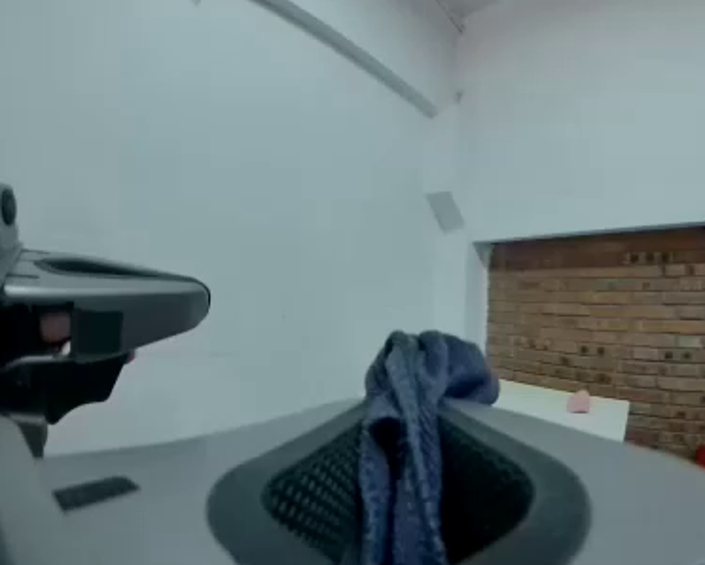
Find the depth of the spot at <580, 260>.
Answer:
About 105 centimeters from the camera.
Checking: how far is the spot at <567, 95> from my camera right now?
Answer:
Close to 95 centimeters.
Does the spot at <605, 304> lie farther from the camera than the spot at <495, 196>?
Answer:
No
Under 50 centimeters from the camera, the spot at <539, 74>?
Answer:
No
